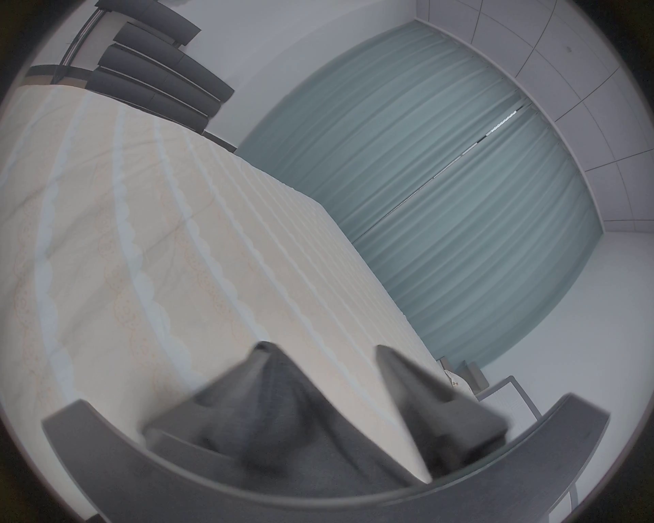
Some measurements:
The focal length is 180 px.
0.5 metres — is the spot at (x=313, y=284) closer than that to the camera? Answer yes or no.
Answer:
Yes
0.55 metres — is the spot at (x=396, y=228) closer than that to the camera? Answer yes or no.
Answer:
No
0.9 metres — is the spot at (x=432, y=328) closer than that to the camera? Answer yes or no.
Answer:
No
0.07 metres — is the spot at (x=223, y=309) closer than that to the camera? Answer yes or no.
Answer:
No
